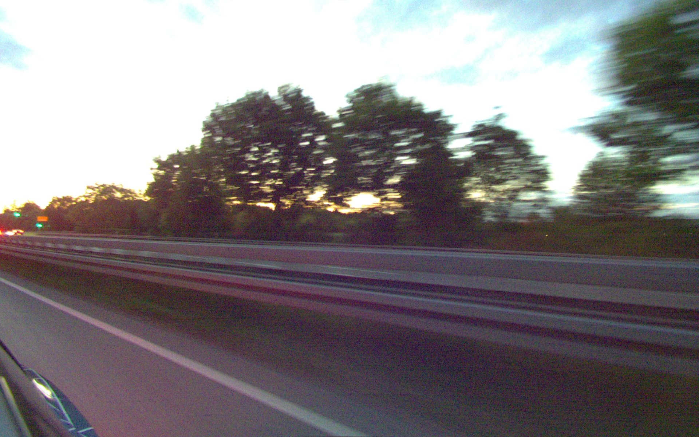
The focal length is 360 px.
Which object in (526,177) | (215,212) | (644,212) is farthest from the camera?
(215,212)

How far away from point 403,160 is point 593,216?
20.9 m

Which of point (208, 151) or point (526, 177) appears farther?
point (208, 151)

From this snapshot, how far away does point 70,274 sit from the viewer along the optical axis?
408 inches

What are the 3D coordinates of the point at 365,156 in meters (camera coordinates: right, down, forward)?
(1.19, -3.35, 20.41)

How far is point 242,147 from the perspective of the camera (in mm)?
26338

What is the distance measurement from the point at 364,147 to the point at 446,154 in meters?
4.77

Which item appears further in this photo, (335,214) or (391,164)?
(335,214)

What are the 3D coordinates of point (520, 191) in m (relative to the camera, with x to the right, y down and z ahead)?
(8.37, -1.20, 17.28)

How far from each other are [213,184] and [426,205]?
87.7ft

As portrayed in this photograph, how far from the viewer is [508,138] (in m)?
18.5

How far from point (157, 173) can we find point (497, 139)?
40.0 meters

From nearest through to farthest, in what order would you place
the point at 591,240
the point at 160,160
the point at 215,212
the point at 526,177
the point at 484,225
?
the point at 591,240, the point at 526,177, the point at 484,225, the point at 215,212, the point at 160,160

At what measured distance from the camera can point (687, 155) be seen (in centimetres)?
1546

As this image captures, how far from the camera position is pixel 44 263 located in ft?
40.3

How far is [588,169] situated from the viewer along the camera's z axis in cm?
2959

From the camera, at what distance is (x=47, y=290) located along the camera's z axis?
834 centimetres

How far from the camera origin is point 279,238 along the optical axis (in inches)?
1212

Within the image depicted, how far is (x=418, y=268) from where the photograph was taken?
609 inches

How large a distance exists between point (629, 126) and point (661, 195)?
14.0 meters

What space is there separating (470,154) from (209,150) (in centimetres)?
2143

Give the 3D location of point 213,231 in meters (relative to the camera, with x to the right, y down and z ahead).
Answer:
(-13.96, 1.50, 38.84)

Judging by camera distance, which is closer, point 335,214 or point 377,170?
point 377,170
